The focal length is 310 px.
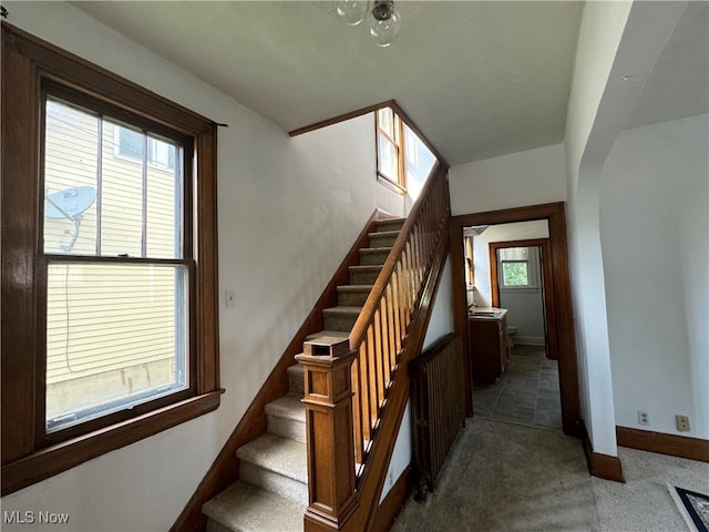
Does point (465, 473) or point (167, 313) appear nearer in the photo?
point (167, 313)

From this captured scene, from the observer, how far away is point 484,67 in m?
1.74

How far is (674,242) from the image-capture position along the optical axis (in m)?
2.41

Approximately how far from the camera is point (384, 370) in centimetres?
192

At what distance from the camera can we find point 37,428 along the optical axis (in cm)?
118

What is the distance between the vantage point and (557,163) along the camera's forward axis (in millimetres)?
2912

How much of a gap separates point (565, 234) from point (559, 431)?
5.99ft

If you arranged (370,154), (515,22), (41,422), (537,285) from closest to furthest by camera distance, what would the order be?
(41,422), (515,22), (370,154), (537,285)

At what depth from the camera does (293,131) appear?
2410mm

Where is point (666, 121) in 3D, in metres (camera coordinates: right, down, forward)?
(2.47, -1.14, 2.43)

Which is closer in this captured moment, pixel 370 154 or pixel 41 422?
pixel 41 422

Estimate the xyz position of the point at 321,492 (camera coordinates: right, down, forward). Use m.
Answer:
(-0.15, 1.02, 1.38)

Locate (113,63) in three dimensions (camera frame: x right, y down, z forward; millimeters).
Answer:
(-1129, -947, 1437)

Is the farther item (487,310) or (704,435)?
(487,310)

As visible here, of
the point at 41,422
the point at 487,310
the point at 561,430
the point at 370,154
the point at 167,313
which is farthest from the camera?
the point at 487,310

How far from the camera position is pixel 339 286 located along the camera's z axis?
116 inches

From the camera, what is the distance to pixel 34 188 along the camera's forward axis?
1.19 meters

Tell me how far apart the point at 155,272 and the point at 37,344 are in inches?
21.5

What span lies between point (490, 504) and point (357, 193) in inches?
116

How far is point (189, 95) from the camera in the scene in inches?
68.7

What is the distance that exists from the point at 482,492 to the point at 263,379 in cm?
168

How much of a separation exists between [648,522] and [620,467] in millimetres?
385

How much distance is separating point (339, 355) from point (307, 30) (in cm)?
150
